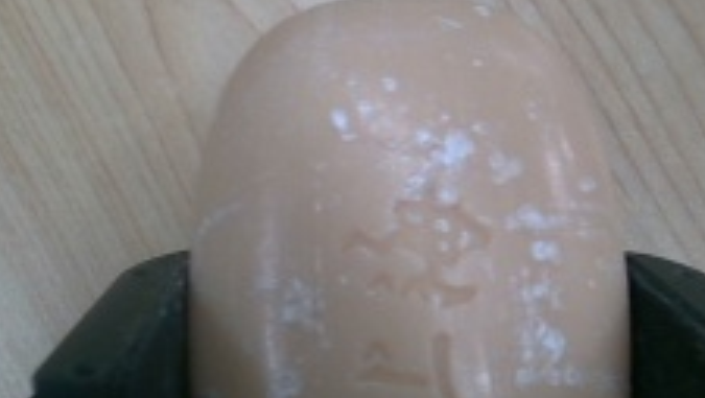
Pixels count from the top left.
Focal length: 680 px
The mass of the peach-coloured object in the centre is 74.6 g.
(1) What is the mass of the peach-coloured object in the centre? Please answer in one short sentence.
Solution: The mass of the peach-coloured object is 74.6 g.
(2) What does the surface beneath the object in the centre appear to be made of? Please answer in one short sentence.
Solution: The surface appears to be made of wood or a wood-effect material.
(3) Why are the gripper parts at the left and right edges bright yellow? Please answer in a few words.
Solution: They are not yellow; they are dark.
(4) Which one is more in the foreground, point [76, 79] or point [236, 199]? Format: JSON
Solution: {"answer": "point [236, 199]"}
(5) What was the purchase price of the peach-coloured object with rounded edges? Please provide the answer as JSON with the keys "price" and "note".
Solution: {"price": null, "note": "The purchase price cannot be determined from the photo."}
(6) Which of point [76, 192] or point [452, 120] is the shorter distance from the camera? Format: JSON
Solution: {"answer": "point [452, 120]"}
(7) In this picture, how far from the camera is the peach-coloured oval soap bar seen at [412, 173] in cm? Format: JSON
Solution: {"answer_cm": 7.3}
